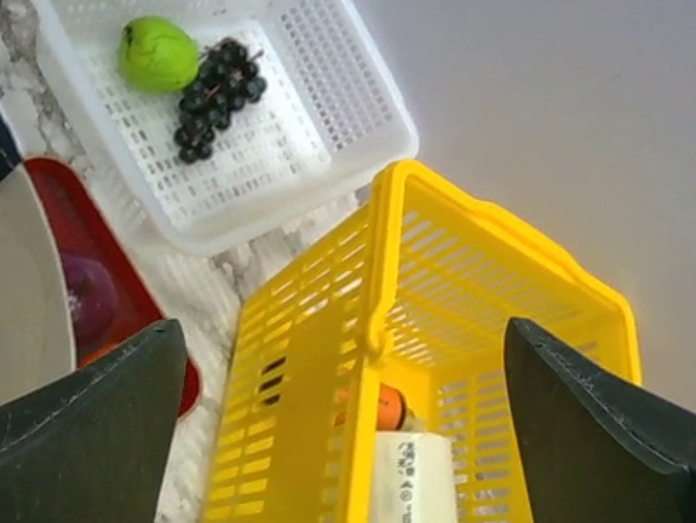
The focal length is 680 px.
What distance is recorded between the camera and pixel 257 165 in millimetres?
709

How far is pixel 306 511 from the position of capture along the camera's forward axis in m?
0.423

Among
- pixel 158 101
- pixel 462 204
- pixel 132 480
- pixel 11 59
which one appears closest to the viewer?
pixel 132 480

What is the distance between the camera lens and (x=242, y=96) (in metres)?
0.679

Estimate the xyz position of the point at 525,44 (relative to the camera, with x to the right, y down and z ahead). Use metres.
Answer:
(0.168, -0.206, 0.635)

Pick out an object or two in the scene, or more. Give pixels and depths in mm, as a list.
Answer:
- white box (408, 496): 561 mm
- yellow basket (313, 348): 494 mm

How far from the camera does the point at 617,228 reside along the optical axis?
2.067 feet

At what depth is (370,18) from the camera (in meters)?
0.738

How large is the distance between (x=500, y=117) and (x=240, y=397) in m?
0.366

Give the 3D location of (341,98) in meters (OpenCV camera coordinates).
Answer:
(-0.007, -0.183, 0.763)

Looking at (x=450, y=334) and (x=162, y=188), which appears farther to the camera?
(x=450, y=334)

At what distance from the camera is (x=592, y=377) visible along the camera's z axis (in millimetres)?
107

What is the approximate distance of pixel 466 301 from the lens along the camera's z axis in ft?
2.081

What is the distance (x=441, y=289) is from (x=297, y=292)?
0.464ft

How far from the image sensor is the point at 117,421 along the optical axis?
0.112 m

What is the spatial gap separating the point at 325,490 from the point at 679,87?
43.4 centimetres

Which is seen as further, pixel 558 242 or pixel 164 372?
pixel 558 242

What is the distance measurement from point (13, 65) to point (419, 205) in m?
0.362
